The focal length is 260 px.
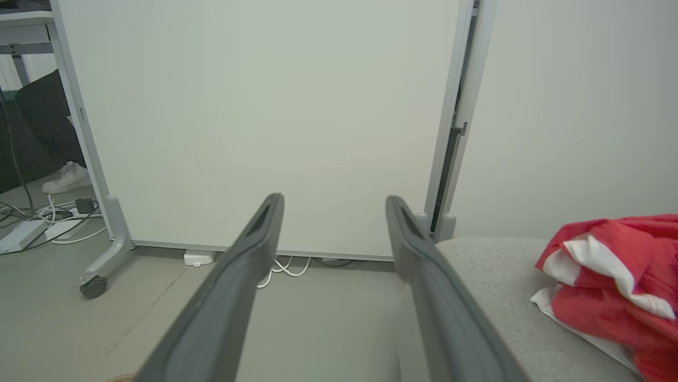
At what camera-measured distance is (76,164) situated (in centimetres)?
144.1

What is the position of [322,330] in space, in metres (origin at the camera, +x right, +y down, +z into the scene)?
(-0.038, 0.365, 0.666)

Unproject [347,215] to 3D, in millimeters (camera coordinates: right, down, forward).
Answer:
(31, 78, 768)

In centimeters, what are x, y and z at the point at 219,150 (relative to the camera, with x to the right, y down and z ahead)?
(-32.5, -10.6, 70.9)

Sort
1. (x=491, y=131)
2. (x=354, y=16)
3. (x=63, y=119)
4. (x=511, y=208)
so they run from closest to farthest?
1. (x=354, y=16)
2. (x=491, y=131)
3. (x=511, y=208)
4. (x=63, y=119)

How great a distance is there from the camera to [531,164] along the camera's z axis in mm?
673

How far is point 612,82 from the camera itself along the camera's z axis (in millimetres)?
578

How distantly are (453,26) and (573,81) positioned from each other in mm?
321

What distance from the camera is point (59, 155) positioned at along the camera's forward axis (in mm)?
1381

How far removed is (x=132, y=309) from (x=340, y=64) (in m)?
0.854

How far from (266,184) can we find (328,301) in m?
0.383

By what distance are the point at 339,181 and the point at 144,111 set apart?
0.555 metres

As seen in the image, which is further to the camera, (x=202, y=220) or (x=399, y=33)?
(x=202, y=220)

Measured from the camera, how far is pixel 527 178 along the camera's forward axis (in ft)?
2.261

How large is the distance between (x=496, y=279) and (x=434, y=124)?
41.7 cm

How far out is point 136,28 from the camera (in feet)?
1.965

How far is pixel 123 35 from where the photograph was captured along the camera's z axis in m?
0.606

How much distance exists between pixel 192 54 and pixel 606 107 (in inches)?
40.22

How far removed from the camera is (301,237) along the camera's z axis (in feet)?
2.659

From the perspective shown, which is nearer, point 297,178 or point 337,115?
point 337,115

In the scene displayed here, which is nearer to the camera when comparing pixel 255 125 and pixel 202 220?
pixel 255 125

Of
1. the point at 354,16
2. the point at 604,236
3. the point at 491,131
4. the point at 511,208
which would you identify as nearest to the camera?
the point at 604,236

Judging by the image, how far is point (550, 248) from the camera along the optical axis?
11.07 inches
